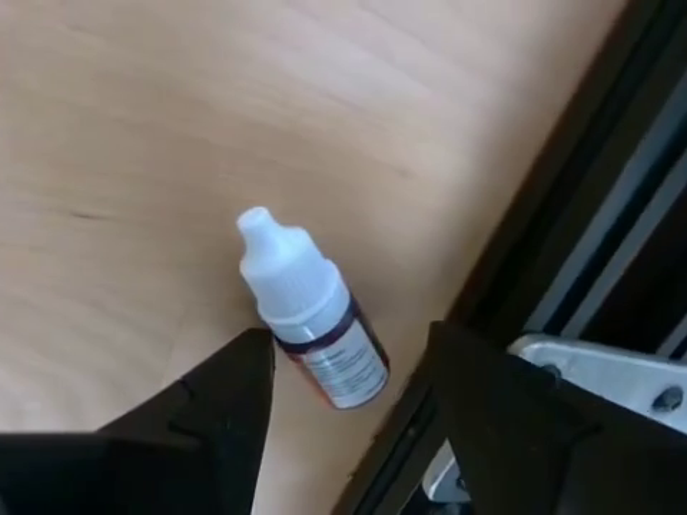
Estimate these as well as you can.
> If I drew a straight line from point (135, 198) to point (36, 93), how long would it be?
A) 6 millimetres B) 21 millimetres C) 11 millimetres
B) 21 millimetres
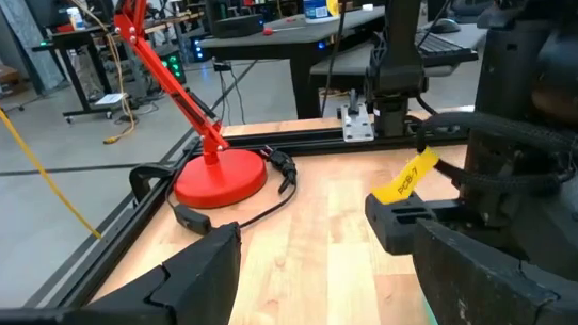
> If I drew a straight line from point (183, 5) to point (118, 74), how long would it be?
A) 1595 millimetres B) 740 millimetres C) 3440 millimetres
A) 1595 millimetres
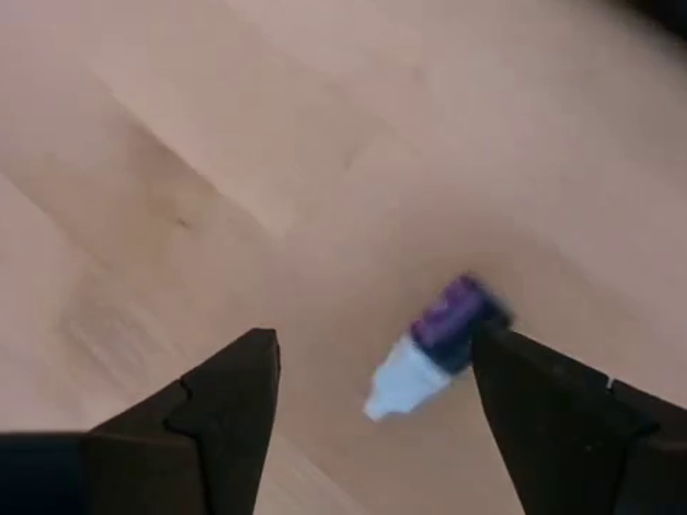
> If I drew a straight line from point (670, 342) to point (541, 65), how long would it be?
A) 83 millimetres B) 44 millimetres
A) 83 millimetres
